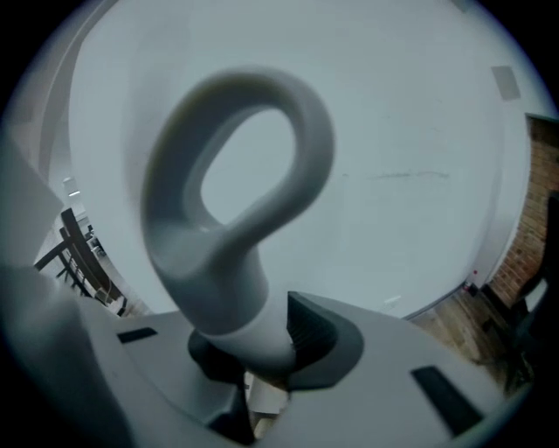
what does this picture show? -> a close-up fisheye view of a pale looped object held between dark gripper pads, with a big white surface behind it.
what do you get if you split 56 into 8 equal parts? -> each part is 7.
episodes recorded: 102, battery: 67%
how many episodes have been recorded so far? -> 102 episodes
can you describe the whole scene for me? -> a pale, smooth object with a loop at the top sits right in front of the camera, down by the gripper's dark pads. a large white surface fills most of the background. around the edges there's some dark slatted furniture on the left, and brick and a wooden floor on the right.
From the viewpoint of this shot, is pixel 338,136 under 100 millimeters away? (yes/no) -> no
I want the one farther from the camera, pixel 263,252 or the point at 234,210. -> pixel 263,252
